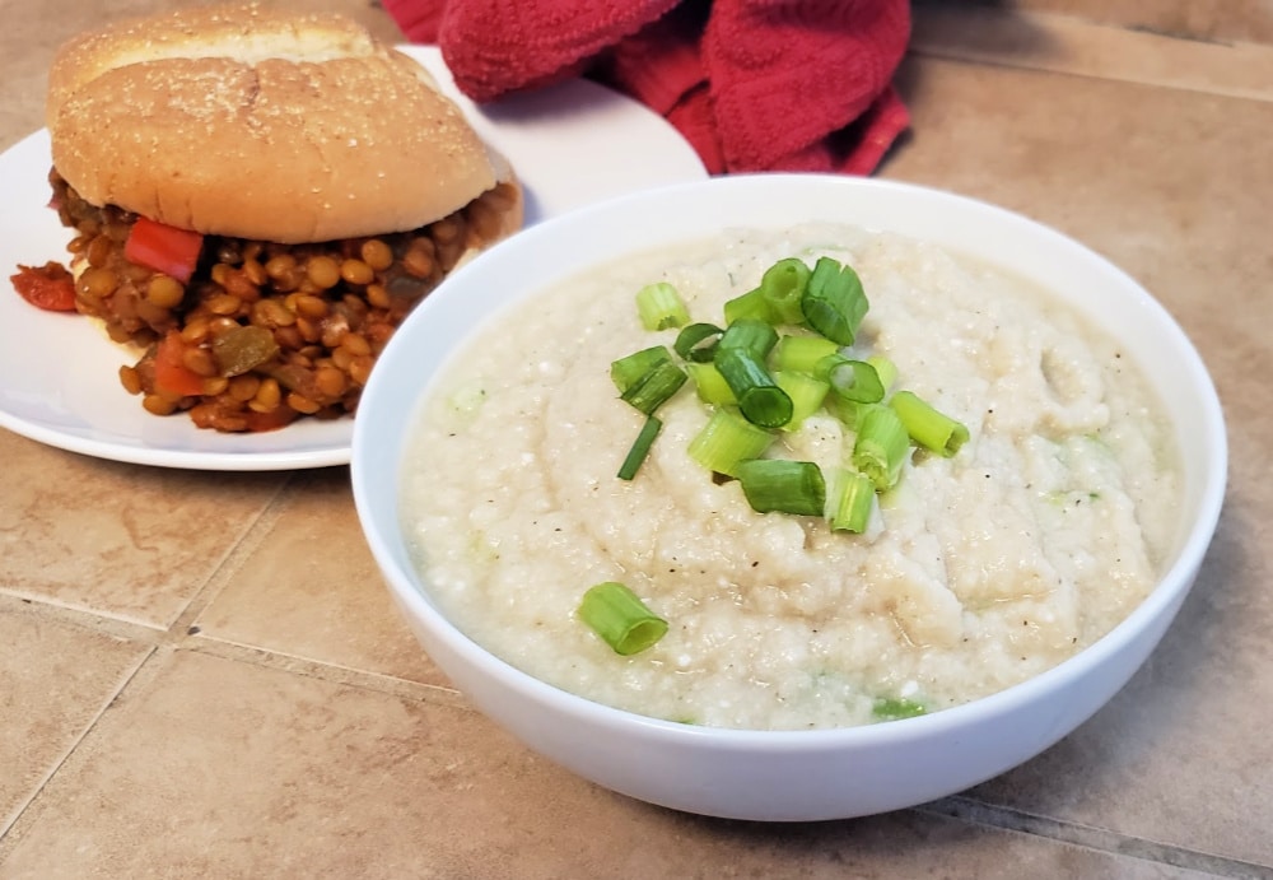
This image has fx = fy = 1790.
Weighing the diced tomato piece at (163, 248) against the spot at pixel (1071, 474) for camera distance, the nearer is the spot at pixel (1071, 474).
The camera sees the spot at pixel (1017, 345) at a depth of 35.1cm.
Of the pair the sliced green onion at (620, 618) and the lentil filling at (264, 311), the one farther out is the lentil filling.
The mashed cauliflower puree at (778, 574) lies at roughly 31.2cm from the camera.
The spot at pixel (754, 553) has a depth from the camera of 31.5cm.
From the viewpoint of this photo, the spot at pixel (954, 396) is 34.0cm away.
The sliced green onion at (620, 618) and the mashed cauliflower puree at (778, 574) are 2.9cm apart.
